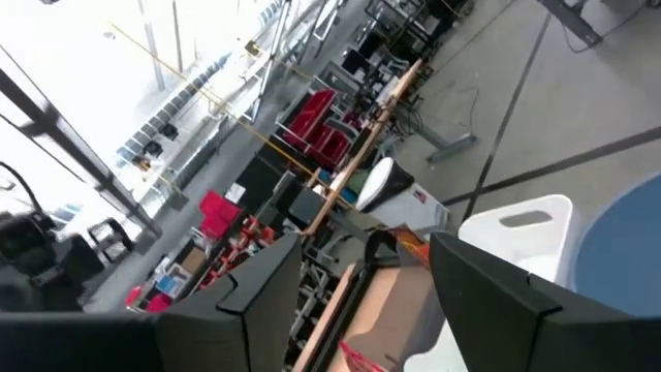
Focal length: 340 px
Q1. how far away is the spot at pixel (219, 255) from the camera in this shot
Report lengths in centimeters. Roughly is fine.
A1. About 220 centimeters

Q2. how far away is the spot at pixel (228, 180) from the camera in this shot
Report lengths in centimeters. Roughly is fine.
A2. About 493 centimeters

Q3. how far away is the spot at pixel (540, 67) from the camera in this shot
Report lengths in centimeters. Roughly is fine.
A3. About 263 centimeters

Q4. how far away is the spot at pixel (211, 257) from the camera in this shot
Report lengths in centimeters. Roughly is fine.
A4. About 216 centimeters

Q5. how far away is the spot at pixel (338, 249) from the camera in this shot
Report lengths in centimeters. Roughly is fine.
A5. About 408 centimeters

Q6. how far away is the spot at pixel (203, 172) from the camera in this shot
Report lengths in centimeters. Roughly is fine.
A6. About 483 centimeters

